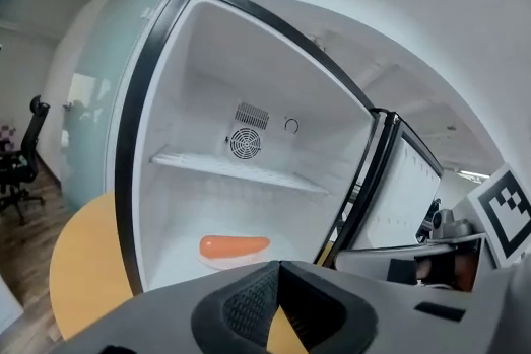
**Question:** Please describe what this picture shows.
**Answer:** The picture shows a wide-angle view from a gripper facing an open, white-lined refrigerator that contains a shelf and an elongated orange object, with a black office chair visible in the room to the left.

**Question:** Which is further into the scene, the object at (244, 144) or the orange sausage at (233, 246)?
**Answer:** The object at (244, 144)

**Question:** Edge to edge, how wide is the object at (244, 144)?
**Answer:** Around 3.2 inches

